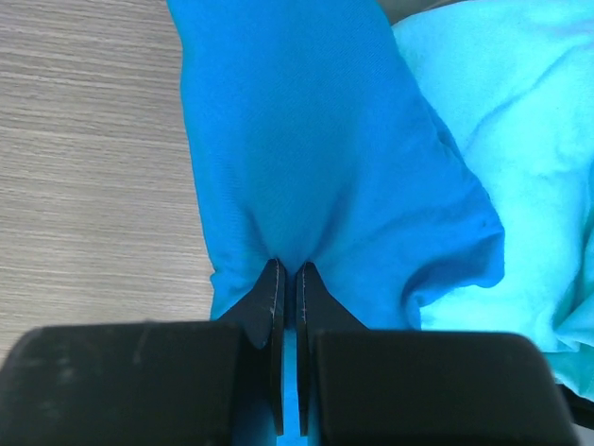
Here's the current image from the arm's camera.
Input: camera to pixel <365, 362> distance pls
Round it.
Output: Somewhere near 4 cm.
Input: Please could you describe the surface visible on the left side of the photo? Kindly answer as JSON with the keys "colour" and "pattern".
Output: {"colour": "greyish brown", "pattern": "wood grain"}
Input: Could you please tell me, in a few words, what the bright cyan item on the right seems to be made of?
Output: Soft fabric
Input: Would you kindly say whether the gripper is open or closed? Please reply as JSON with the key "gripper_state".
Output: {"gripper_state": "closed"}
